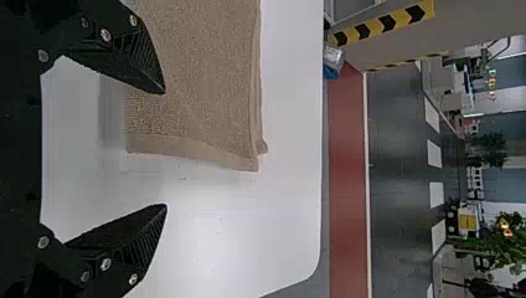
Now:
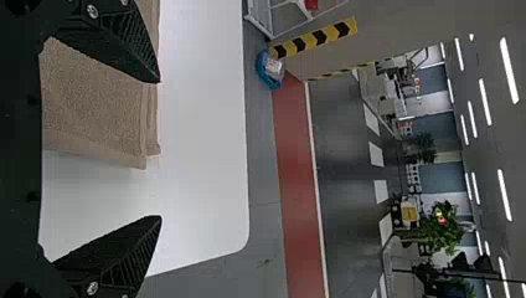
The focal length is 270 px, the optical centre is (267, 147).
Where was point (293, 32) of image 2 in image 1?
[357, 18]
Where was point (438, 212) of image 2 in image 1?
[504, 225]
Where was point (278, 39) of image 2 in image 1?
[339, 25]
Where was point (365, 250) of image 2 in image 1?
[413, 255]
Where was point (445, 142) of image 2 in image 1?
[518, 144]
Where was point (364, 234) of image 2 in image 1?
[413, 237]
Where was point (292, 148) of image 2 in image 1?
[345, 143]
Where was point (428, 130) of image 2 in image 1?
[499, 130]
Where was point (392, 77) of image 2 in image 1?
[462, 68]
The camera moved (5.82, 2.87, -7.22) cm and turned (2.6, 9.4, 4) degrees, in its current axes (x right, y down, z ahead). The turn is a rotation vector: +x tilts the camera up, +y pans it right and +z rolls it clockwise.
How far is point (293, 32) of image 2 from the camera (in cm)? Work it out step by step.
Match in image 1: (357, 18)
Lens distortion: small
Corrected for the turn = (357, 18) rotated by (-2.6, -9.4, -4) degrees = (301, 33)
Disparity in x = 301 - 293 = 8 px, too small to triangulate
Depth by eye ~ 234.6 cm
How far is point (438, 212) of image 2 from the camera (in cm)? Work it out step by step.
Match in image 1: (504, 225)
Lens distortion: small
Corrected for the turn = (504, 225) rotated by (-2.6, -9.4, -4) degrees = (442, 215)
Disparity in x = 442 - 438 = 4 px, too small to triangulate
Depth by eye ~ 806.8 cm
